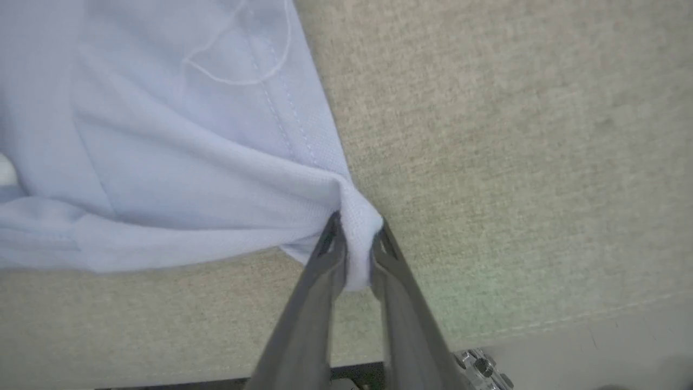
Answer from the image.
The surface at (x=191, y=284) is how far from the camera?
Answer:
128 mm
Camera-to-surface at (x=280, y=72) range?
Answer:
94 mm
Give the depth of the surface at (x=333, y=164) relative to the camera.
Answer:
101 mm
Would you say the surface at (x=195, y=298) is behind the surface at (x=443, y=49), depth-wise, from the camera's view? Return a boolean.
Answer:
True
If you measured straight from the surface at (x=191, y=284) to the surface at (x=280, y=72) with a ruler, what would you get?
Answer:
107 mm
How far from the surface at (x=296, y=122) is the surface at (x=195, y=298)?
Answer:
102 mm
